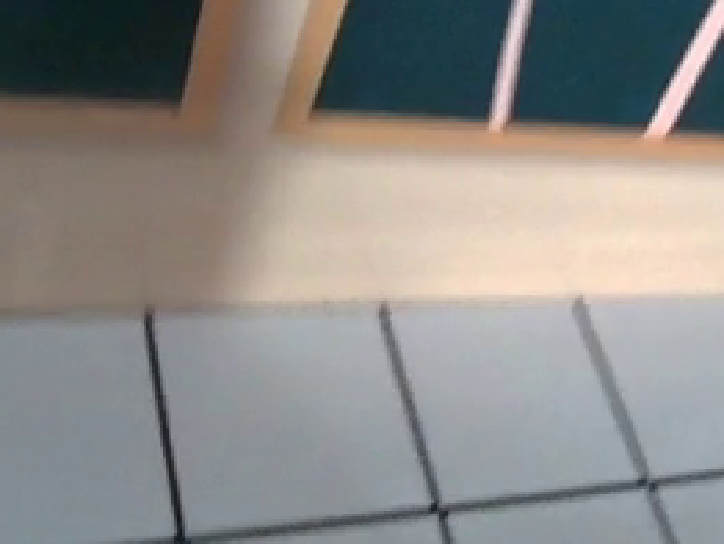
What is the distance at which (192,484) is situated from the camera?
408mm

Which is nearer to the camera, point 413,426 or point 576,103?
point 576,103

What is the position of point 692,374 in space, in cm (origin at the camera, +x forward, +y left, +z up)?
(50.8, -15.8, -4.9)

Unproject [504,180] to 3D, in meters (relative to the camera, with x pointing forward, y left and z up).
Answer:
(0.430, -0.057, 0.036)

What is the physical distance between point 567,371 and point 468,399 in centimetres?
5.4

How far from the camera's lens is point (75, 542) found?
0.384m

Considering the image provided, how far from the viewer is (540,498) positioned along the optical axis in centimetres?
44.4

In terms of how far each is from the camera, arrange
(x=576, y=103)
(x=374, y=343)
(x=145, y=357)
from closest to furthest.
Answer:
(x=576, y=103), (x=145, y=357), (x=374, y=343)

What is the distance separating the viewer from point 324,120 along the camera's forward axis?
1.253 feet

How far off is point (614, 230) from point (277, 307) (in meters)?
0.151

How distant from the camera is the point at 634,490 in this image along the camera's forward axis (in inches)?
18.05

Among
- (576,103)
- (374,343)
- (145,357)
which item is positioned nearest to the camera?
(576,103)

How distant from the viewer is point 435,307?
1.607ft

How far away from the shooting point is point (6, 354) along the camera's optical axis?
42.1cm

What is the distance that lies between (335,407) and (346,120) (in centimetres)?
12.3

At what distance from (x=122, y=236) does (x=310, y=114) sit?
0.084m

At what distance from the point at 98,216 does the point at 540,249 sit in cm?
18.8

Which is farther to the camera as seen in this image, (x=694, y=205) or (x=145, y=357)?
(x=694, y=205)

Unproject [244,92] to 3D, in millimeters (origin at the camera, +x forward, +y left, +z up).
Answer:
(364, 37, 58)

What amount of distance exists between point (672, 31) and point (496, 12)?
0.071 m

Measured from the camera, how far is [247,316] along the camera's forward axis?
460 mm

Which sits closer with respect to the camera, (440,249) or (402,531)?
(402,531)

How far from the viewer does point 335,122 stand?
384 millimetres
